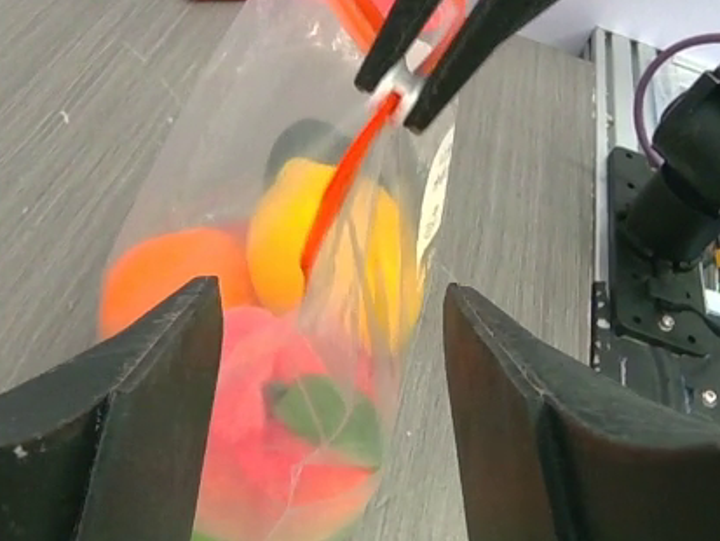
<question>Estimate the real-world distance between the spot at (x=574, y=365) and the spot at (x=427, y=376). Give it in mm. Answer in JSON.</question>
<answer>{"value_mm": 326}</answer>
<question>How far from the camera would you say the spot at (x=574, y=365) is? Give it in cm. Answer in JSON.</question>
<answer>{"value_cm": 9.9}</answer>
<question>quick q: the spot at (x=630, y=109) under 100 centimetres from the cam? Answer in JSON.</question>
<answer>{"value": true}</answer>
